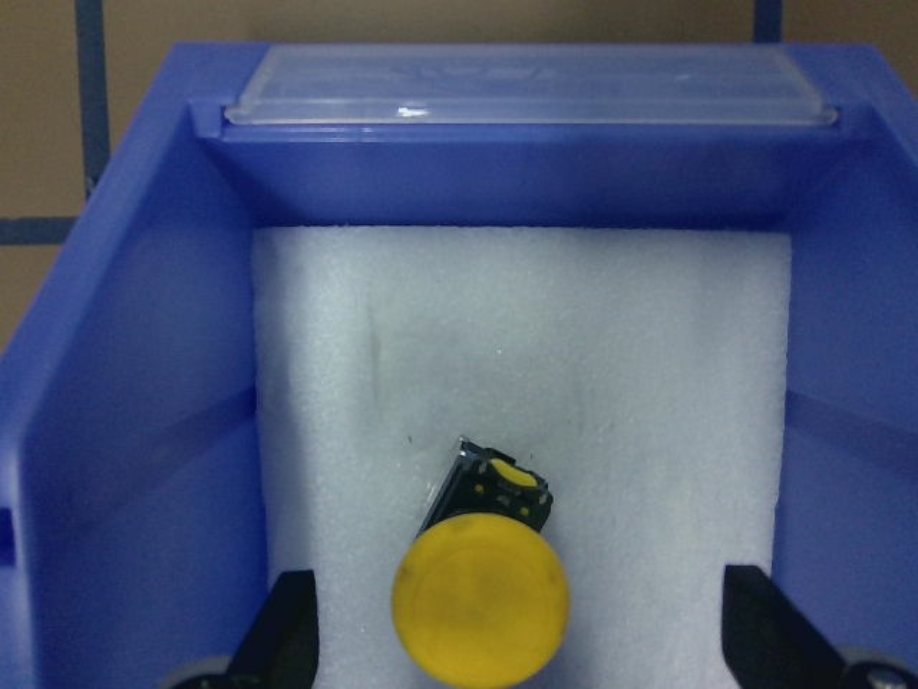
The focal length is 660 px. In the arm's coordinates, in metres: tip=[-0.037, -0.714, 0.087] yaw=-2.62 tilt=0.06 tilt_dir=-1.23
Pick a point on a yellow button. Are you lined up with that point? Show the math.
Yellow button: pixel (479, 589)
Going straight down, the gripper lands at: (514, 585)
Error right in the picture ≈ -0.009 m
Error up in the picture ≈ 0.007 m
Picture right, in the arm's axes = (cos(yaw), sin(yaw)) = (cos(-2.62), sin(-2.62)) = (-0.867, -0.498)
Picture up, in the arm's axes = (-sin(yaw), cos(yaw)) = (0.498, -0.867)
Move = error right · picture right + error up · picture up = -0.009 · (-0.867, -0.498) + 0.007 · (0.498, -0.867) = (0.011, -0.002) m
Target = tip + move = (-0.037, -0.714) + (0.011, -0.002) = (-0.026, -0.716) m
Length of the move = √(0.011² + (-0.002)²) = 0.011 m
Lined up (within 0.02 m)? 0.011 < 0.02, so yes
